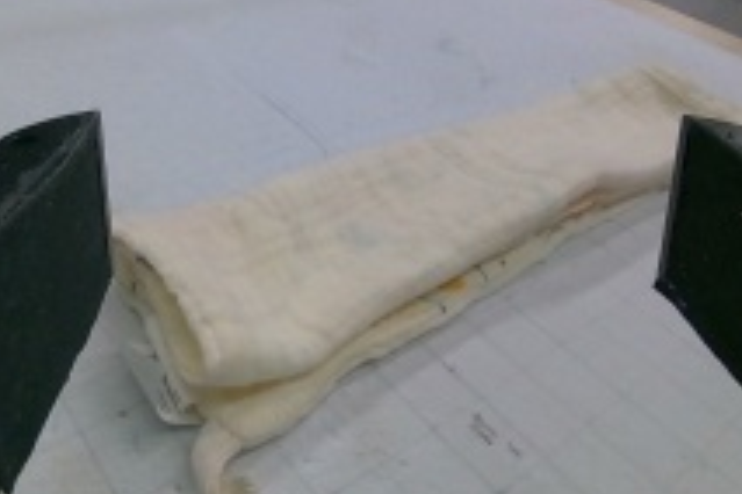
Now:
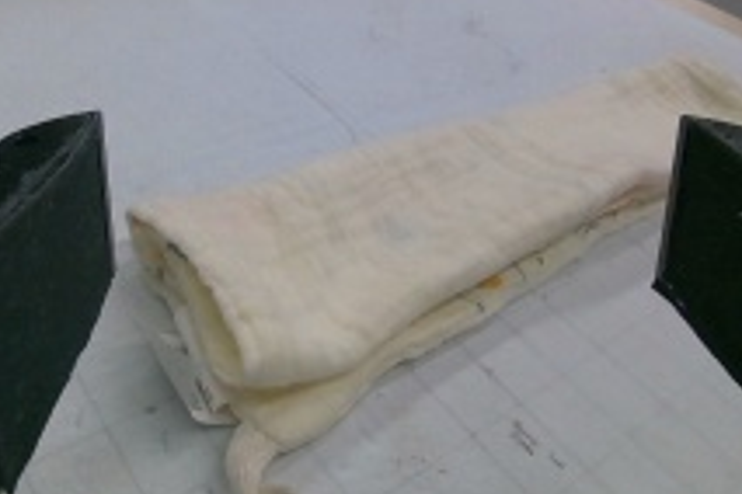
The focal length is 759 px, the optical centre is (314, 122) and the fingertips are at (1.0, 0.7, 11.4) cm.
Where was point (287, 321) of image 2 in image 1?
[250, 324]
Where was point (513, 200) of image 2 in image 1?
[474, 205]
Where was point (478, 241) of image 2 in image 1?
[439, 245]
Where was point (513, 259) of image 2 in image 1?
[474, 262]
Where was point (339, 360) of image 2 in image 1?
[300, 359]
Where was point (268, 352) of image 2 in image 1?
[229, 353]
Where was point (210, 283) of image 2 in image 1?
[175, 291]
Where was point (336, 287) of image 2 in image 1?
[300, 292]
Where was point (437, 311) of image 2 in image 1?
[399, 312]
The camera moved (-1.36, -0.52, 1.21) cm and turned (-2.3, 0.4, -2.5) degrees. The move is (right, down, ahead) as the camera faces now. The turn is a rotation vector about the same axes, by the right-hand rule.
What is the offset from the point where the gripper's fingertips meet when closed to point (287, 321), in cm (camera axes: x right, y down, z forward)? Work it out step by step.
Same point in image 1: (250, 324)
Lens distortion: small
Corrected for the turn = (250, 324) rotated by (2.3, -0.4, 2.5) degrees = (237, 289)
Shift in x = 237 - 287 = -50 px
Pixels from centre = 237 - 314 = -77 px
Depth = (focal length * move right - pixels from centre * move ahead) / shift = (759 * (-1.36) - (-77) * 1.21) / (-50) = (-1032.24 - (-93.17)) / (-50) = -939.07 / (-50) = 18.8 cm
Right of the camera = (x - centre x) * depth / focal length = (287 - 314) * 18.8 / 759 = -0.7 cm
Down from the camera = (y - centre y) * depth / focal length = (321 - 122) * 18.8 / 759 = 4.9 cm
From the fingertips = (right, down, depth) - fingertips = (-0.7, 4.9, 18.8) - (1.0, 0.7, 11.4) = (-1.7, 4.2, 7.4) cm
If I closed now, would that point be between the fingertips? no
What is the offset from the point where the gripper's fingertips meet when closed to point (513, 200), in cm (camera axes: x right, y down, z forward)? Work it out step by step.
Same point in image 1: (474, 205)
Lens distortion: small
Corrected for the turn = (474, 205) rotated by (2.3, -0.4, 2.5) degrees = (465, 181)
Shift in x = 465 - 513 = -48 px
Pixels from centre = 465 - 314 = 151 px
Depth = (focal length * move right - pixels from centre * move ahead) / shift = (759 * (-1.36) - 151 * 1.21) / (-48) = (-1032.24 - 182.71) / (-48) = -1214.95 / (-48) = 25.3 cm
Right of the camera = (x - centre x) * depth / focal length = (513 - 314) * 25.3 / 759 = 6.6 cm
Down from the camera = (y - centre y) * depth / focal length = (200 - 122) * 25.3 / 759 = 2.6 cm
From the fingertips = (right, down, depth) - fingertips = (6.6, 2.6, 25.3) - (1.0, 0.7, 11.4) = (5.6, 1.9, 13.9) cm
If I closed now, would that point be between the fingertips? no
